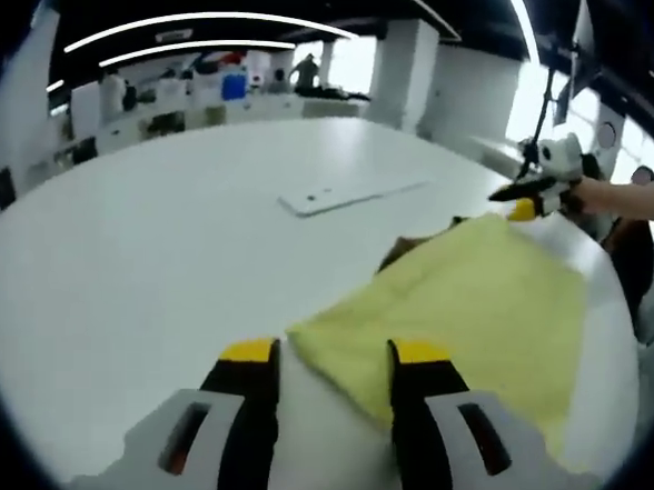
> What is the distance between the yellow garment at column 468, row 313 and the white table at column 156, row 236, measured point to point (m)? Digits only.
0.306
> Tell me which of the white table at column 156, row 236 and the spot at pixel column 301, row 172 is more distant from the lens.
spot at pixel column 301, row 172
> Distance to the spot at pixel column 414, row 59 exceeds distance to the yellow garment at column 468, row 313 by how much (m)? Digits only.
2.739
